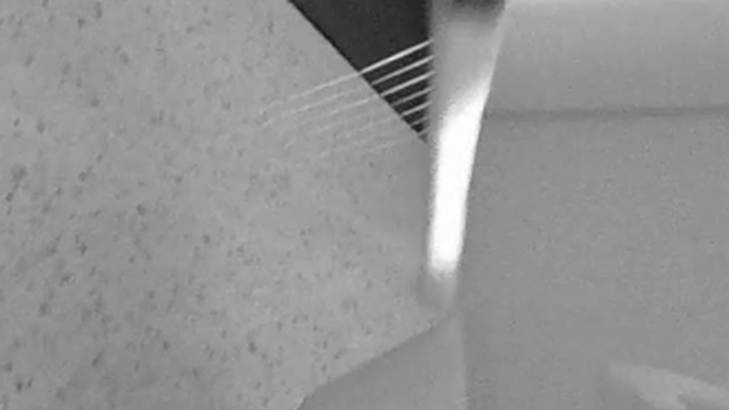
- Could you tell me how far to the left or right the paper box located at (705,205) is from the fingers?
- right by 8.7 cm
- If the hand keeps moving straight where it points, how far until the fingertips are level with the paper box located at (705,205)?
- 7.8 cm
